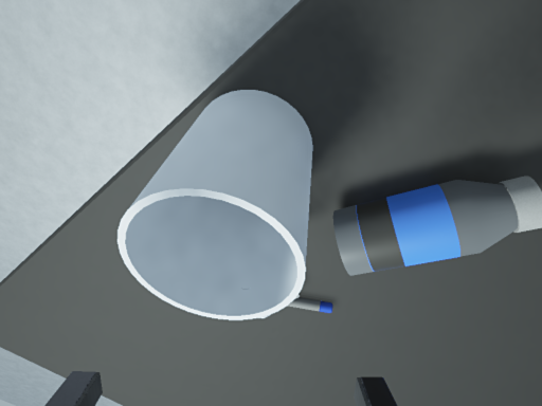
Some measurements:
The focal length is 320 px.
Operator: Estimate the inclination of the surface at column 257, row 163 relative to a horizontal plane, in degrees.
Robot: 90°
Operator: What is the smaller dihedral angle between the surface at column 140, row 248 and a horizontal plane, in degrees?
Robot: 90°
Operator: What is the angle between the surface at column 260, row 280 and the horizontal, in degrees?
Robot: 90°
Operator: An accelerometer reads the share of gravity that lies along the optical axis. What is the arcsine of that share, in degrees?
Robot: 51°
